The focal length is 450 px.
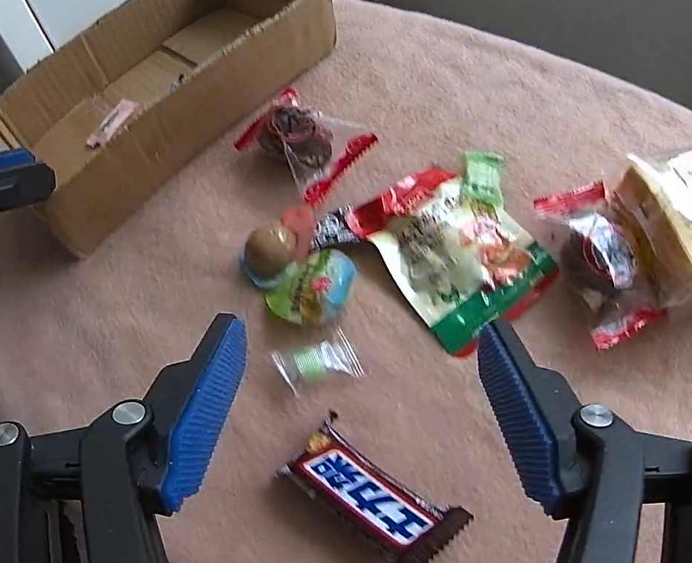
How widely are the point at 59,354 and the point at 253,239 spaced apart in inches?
5.52

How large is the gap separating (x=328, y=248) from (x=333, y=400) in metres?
0.079

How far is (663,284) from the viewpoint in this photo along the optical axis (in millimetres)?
181

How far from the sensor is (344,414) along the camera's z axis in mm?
201

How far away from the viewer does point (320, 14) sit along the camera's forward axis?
275 millimetres

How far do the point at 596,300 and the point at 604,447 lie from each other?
0.145 m

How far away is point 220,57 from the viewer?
23.3 centimetres

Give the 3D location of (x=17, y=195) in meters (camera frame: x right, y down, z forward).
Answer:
(-0.154, -0.033, 0.168)

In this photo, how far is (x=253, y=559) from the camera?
0.570 ft

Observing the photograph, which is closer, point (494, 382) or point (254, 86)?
point (494, 382)

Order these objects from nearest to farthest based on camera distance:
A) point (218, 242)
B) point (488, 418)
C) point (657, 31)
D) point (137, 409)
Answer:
1. point (137, 409)
2. point (488, 418)
3. point (218, 242)
4. point (657, 31)

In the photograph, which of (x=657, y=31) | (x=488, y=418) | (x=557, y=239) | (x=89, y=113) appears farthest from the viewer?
(x=657, y=31)

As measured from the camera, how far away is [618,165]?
0.785 feet

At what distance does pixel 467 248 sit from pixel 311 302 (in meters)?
0.081

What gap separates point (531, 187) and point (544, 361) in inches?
4.06

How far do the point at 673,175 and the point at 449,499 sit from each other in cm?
19.2

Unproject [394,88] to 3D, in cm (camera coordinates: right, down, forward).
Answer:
(3.3, -13.1, 28.8)

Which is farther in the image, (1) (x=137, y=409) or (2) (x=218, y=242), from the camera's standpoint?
(2) (x=218, y=242)

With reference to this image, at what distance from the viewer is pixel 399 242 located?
0.230 metres

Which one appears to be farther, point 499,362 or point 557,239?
point 557,239

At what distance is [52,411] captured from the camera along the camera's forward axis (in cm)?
21.2

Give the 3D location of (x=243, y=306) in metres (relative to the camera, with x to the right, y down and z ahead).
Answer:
(-0.053, 0.014, 0.230)

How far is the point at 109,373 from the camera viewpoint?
0.720 ft
